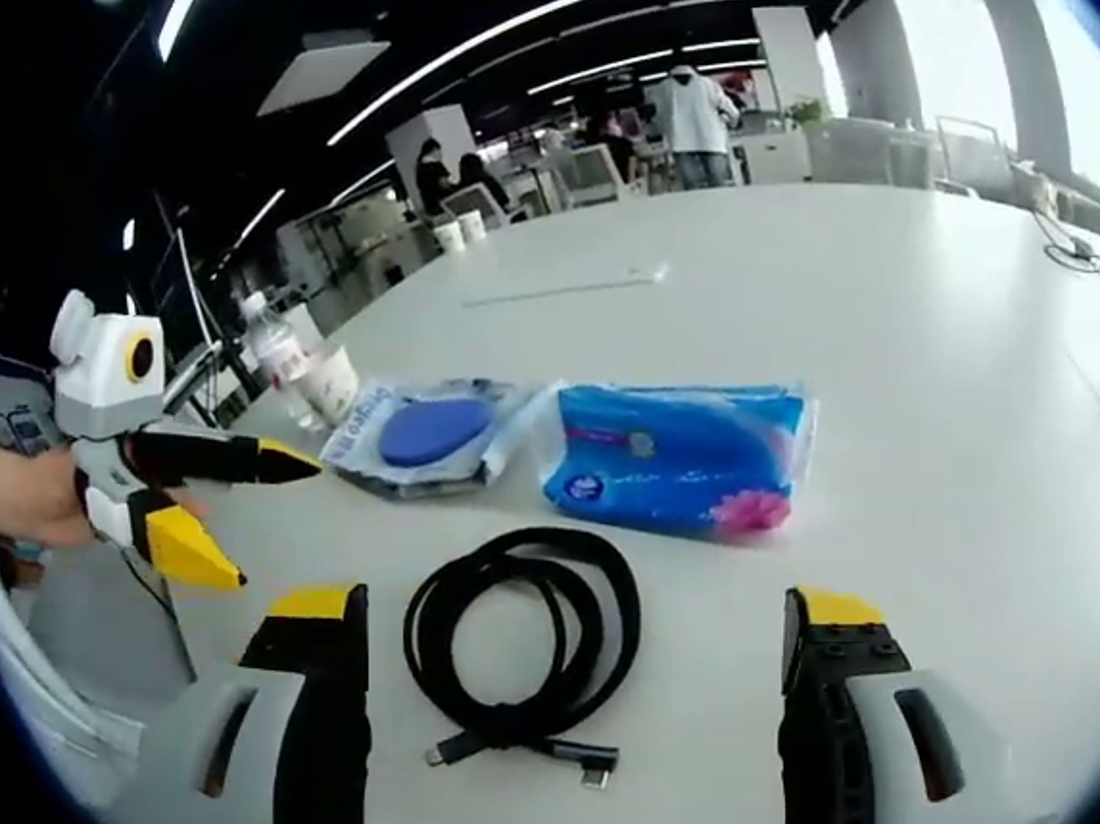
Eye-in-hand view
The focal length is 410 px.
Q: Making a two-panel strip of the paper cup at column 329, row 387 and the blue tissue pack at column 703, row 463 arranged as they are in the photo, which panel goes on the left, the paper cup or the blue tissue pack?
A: the paper cup
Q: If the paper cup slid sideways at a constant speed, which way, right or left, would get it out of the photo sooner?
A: left
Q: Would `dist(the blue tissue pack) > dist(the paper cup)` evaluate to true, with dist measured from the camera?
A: no
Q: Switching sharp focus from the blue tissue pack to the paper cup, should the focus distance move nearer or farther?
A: farther
